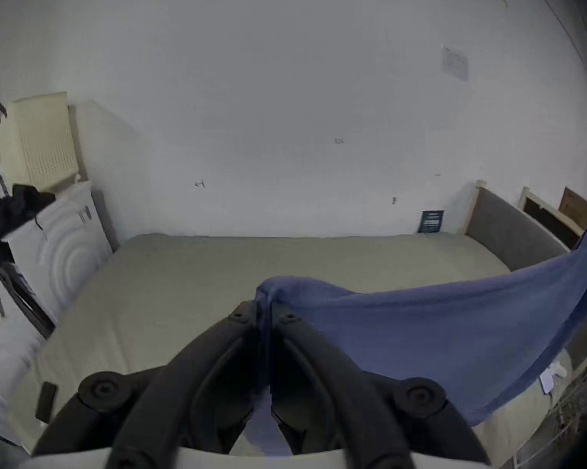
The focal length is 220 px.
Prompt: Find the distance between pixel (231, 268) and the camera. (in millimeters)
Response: 858 mm or so.

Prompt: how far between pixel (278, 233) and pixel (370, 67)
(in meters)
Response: Just about 0.920 m.

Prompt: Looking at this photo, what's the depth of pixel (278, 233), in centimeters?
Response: Close to 111.8 cm.

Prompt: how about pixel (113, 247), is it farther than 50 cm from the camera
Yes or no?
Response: yes

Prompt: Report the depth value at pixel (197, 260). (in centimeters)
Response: It's 88.6 cm away.

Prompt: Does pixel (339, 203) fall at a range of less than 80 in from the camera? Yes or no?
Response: yes

